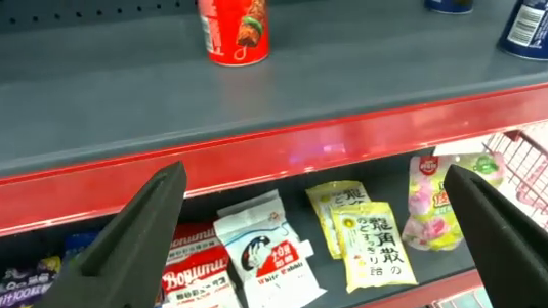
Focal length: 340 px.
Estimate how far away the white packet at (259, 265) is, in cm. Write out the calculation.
Real size: about 12.4 cm
Edges: (238, 276), (299, 246)
Size in the image = sqrt((299 - 238)^2 + (276 - 246)^2) = 68 px
Depth = focal length * real size / size in the image = 340 * 12.4 / 68 = 62.0 cm
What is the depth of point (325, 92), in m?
0.30
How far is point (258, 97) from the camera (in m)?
0.30
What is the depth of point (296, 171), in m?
0.28
